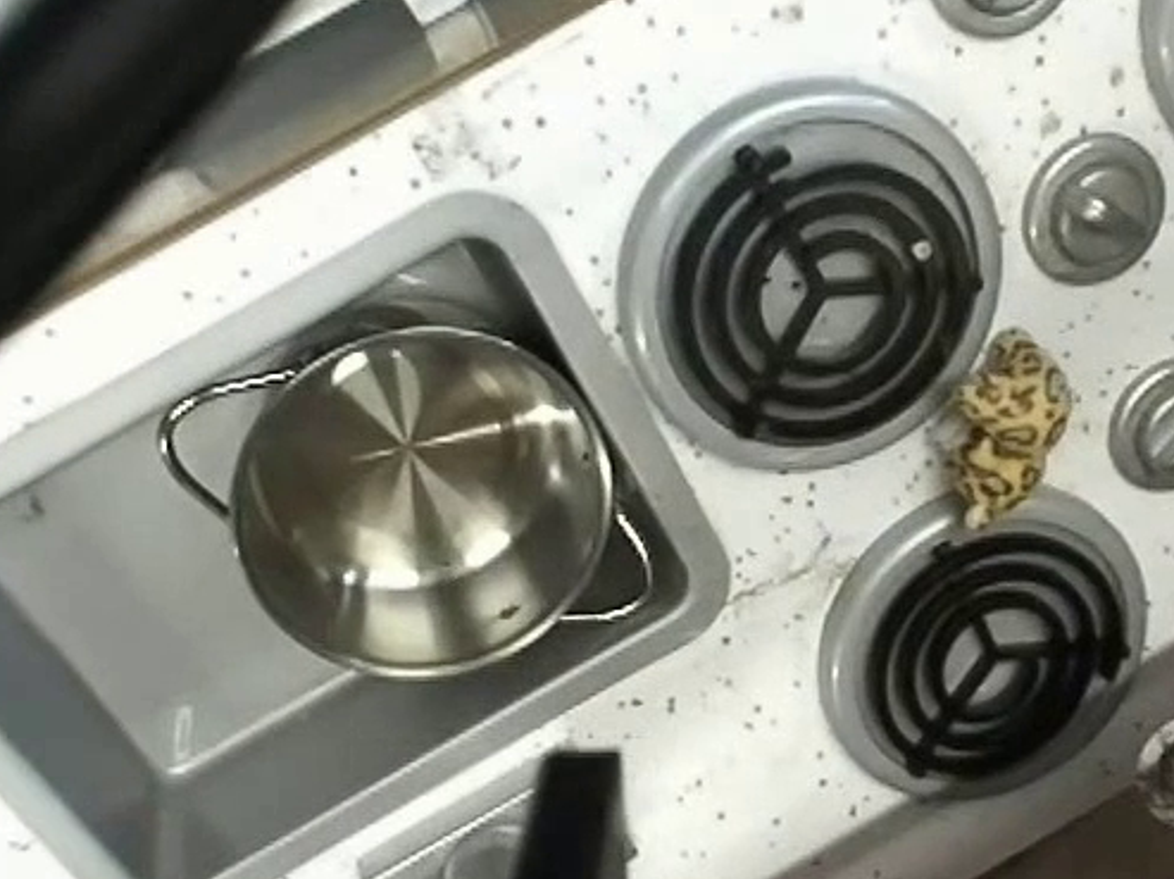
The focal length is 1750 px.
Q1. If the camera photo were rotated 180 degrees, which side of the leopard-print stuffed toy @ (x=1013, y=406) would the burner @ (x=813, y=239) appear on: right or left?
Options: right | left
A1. right

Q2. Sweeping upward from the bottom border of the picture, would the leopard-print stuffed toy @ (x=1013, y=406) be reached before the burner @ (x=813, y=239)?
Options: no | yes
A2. yes

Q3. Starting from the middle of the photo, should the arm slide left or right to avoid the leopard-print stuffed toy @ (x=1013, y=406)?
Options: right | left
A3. left

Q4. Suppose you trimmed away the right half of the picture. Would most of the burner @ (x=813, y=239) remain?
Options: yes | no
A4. no

